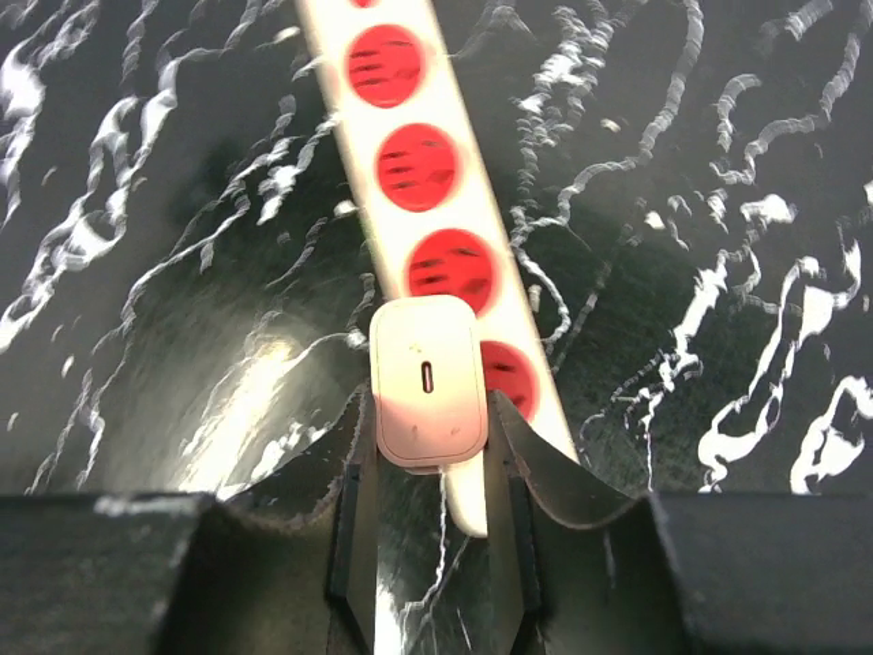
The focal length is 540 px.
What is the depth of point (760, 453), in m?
0.221
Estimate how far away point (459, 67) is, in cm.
24.6
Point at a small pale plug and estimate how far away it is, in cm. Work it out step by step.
Pixel: (430, 358)
Opposite edges: (420, 297), (436, 467)
Size in the image = sqrt((436 - 420)**2 + (467 - 297)**2) = 171 px
Actual size ~ 4.1 cm
Distance = focal length * actual size / size in the image = 540 * 4.1 / 171 = 12.9 cm
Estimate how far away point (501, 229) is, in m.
0.234
